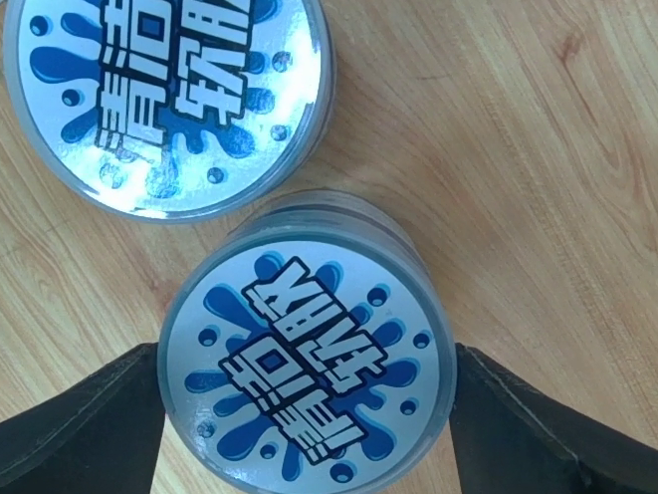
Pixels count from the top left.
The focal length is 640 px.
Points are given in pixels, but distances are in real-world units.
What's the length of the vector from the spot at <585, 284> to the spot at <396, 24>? about 9.7 centimeters
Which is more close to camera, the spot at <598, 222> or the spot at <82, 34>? the spot at <82, 34>
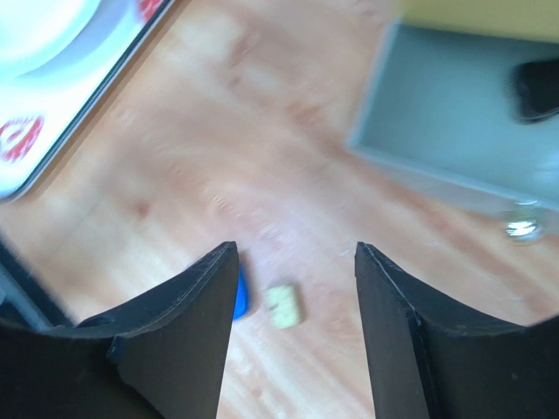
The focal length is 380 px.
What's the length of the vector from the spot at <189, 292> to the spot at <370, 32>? about 29.6 centimeters
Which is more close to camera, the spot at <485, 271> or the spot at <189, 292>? the spot at <189, 292>
